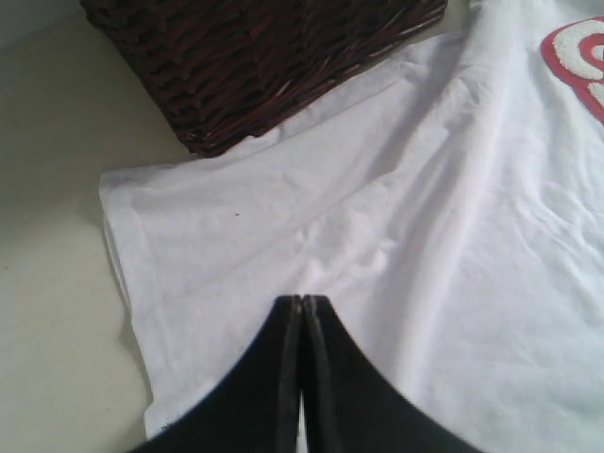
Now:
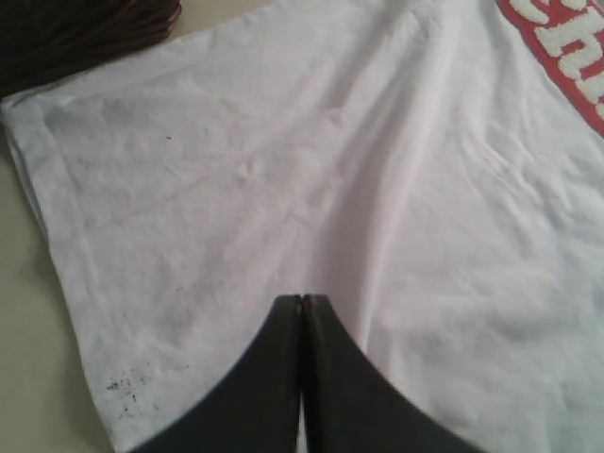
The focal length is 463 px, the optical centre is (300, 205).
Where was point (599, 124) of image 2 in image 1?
out of view
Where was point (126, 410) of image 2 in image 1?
out of view
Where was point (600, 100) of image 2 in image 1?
out of view
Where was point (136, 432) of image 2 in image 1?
out of view
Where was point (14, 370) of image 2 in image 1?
out of view
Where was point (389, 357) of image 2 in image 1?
out of view
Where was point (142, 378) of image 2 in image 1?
out of view
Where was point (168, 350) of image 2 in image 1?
out of view
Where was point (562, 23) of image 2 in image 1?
out of view
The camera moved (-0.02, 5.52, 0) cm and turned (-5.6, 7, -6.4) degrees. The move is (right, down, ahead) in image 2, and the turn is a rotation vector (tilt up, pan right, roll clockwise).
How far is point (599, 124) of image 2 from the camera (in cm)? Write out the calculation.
Same point in image 1: out of view, so can't triangulate
Depth by eye ≈ 33.8 cm
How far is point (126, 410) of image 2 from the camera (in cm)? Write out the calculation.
Same point in image 1: out of view, so can't triangulate
Depth by eye ≈ 26.0 cm
